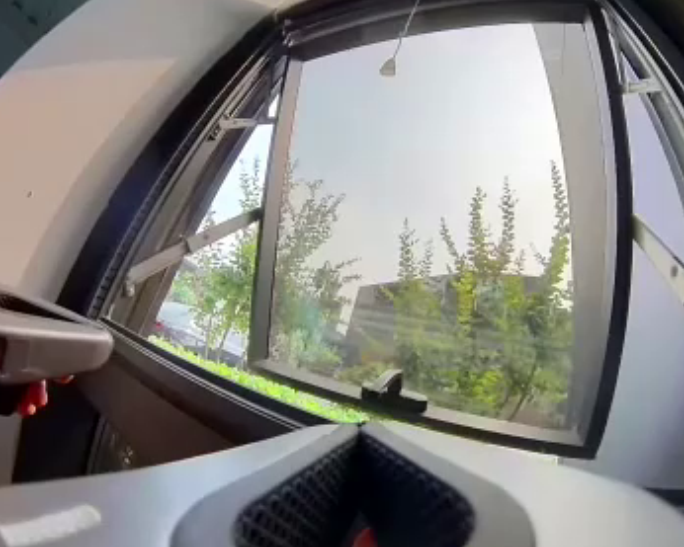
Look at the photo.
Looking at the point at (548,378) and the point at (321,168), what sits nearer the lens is the point at (548,378).
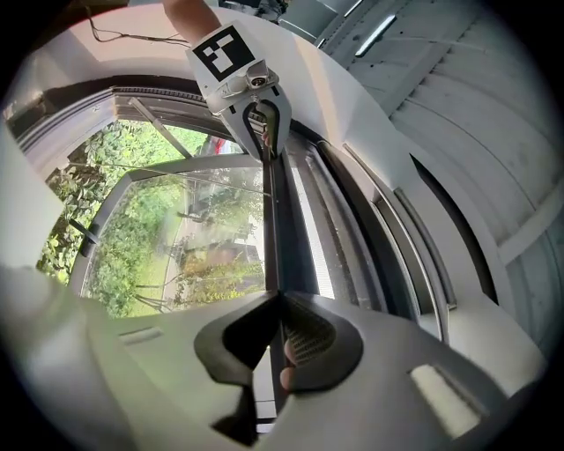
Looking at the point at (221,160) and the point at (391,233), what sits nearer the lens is the point at (221,160).
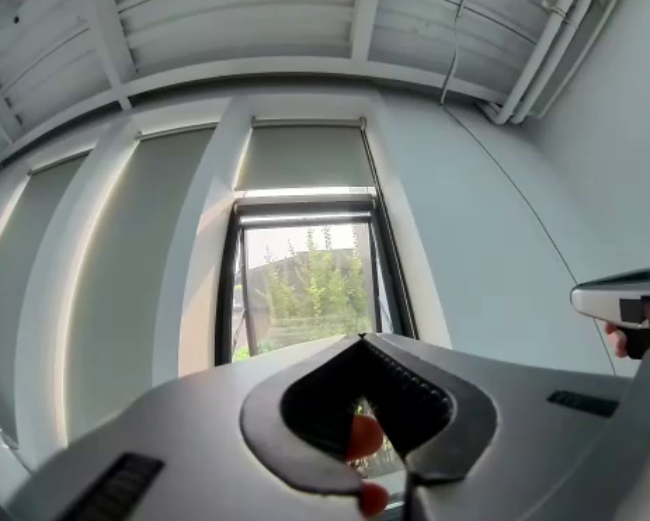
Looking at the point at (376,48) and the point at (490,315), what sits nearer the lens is the point at (490,315).
